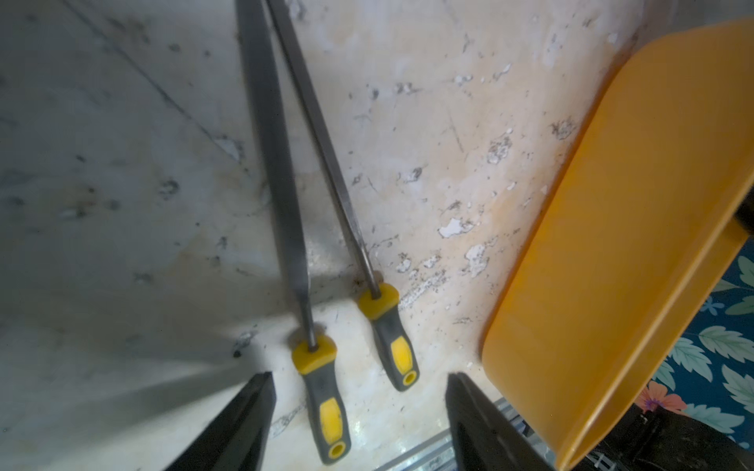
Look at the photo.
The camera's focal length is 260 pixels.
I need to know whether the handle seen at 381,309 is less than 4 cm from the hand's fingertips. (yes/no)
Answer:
yes
